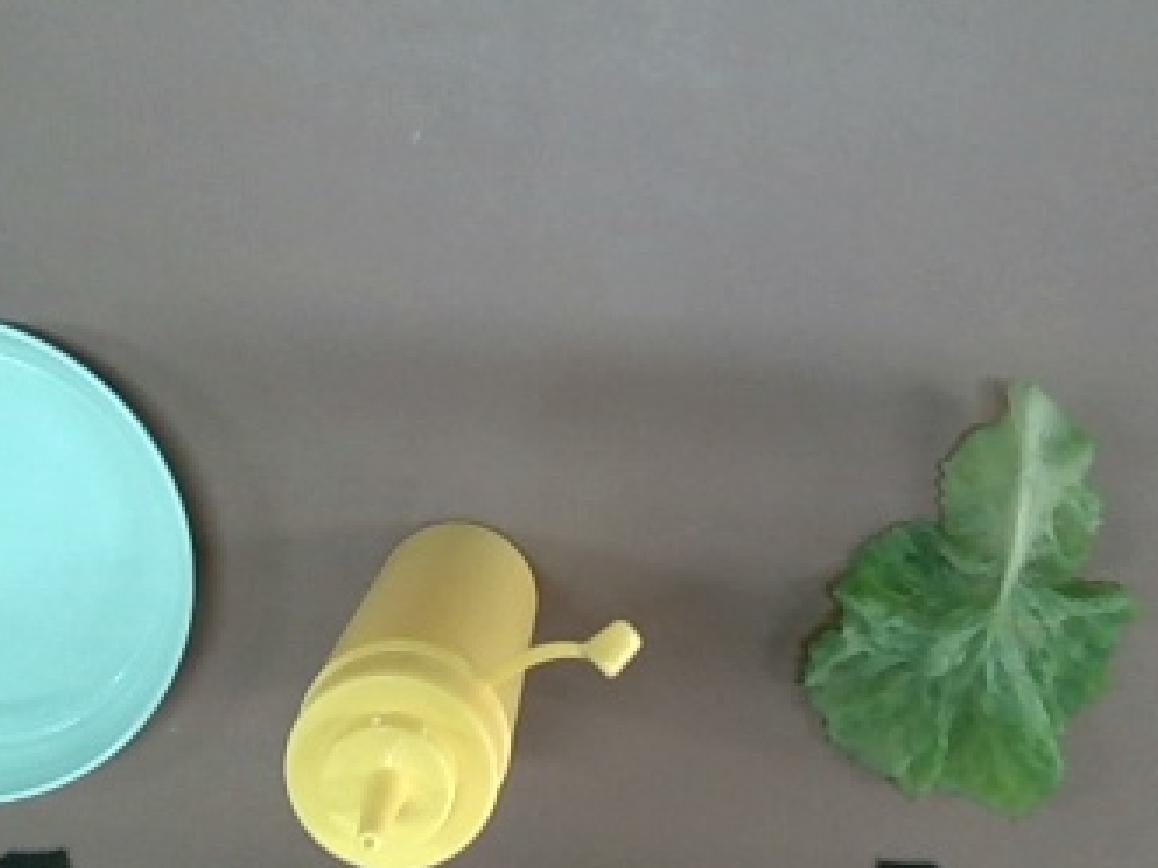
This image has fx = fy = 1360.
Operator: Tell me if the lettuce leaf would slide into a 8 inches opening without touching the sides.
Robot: yes
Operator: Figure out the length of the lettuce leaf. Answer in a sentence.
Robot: Physically, the lettuce leaf is about 6.2 inches in length.
